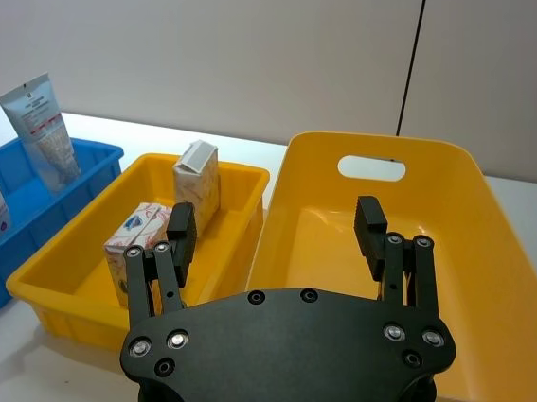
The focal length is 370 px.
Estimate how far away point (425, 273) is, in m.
0.143
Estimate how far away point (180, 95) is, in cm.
69.8
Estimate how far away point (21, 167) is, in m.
0.559
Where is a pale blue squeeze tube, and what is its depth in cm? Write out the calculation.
Location: (43, 129)
Edges: (24, 146), (65, 125)
Size in the image = sqrt((65 - 24)^2 + (146 - 125)^2) = 46 px
Real size: about 5.5 cm
Distance = focal length * real size / size in the image = 370 * 5.5 / 46 = 44.2 cm
